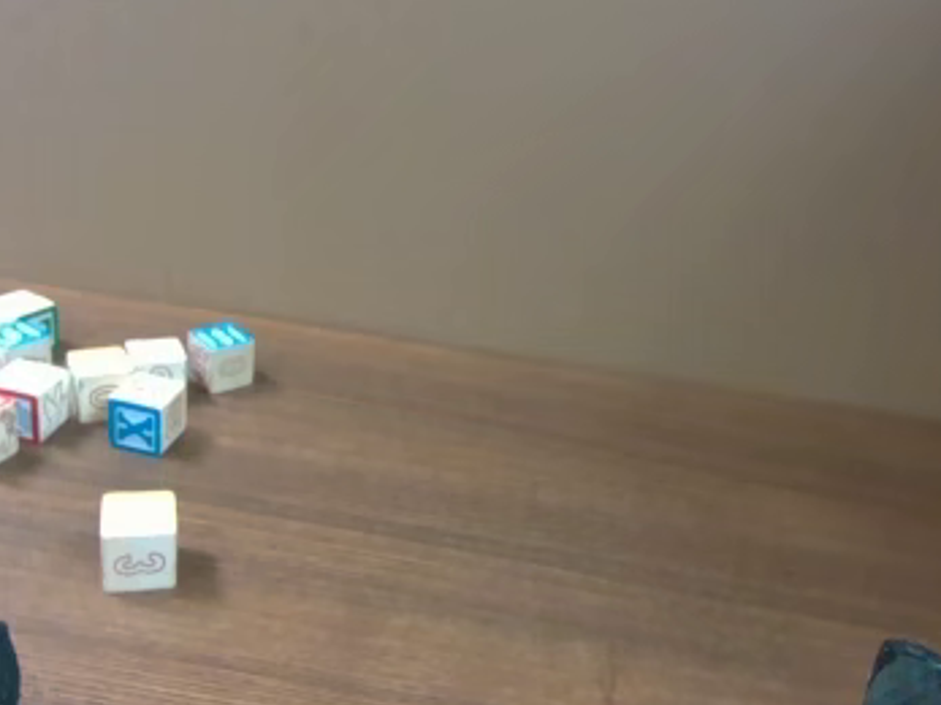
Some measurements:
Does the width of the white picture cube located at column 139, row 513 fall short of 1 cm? no
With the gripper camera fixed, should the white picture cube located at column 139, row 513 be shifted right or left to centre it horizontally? right
